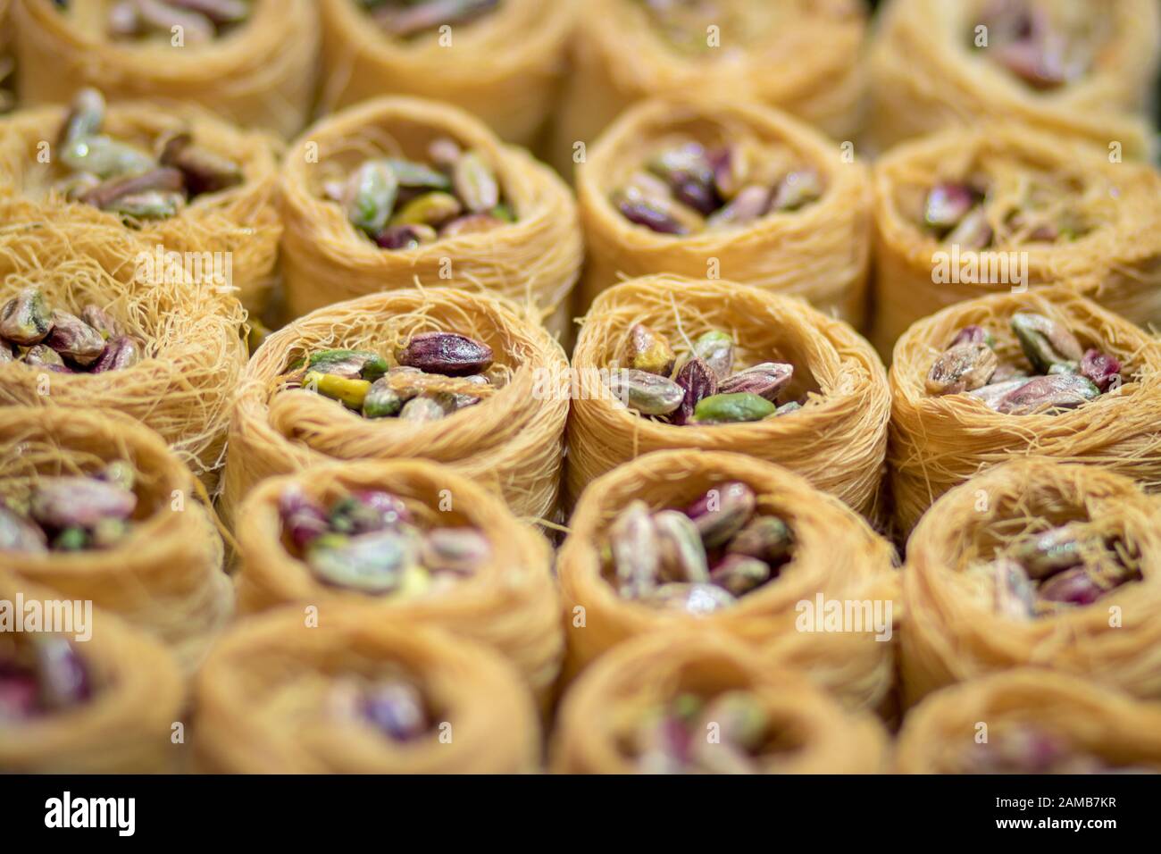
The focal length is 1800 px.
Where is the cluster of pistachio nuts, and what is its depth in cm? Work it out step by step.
Position in the image: (407, 381)
Opposite edges: (279, 381), (505, 374)
Span in the image = √((505 − 279)² + (381 − 374)²) = 226 px
True span ≈ 3.6 cm
Distance = focal length × true span / span in the image = 1800 × 3.6 / 226 = 28.7 cm
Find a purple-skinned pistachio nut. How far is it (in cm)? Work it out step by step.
Position in the image: (79, 502)
Opposite edges: (30, 503), (136, 501)
Span in the image = √((136 − 30)² + (503 − 501)²) = 106 px
True span ≈ 1.5 cm
Distance = focal length × true span / span in the image = 1800 × 1.5 / 106 = 25.5 cm
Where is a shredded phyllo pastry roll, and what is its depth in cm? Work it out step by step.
Position in the image: (406, 395)
Opposite edges: (237, 395), (567, 395)
Span in the image = 567 − 237 = 330 px
True span ≈ 5.3 cm
Distance = focal length × true span / span in the image = 1800 × 5.3 / 330 = 28.9 cm
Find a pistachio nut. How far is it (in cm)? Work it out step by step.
Position in the image: (361, 560)
Opposite edges: (306, 560), (414, 559)
Span in the image = √((414 − 306)² + (560 − 559)²) = 108 px
True span ≈ 1.5 cm
Distance = focal length × true span / span in the image = 1800 × 1.5 / 108 = 25.0 cm
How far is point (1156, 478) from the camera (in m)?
0.292
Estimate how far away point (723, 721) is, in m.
0.239
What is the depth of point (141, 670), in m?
0.237
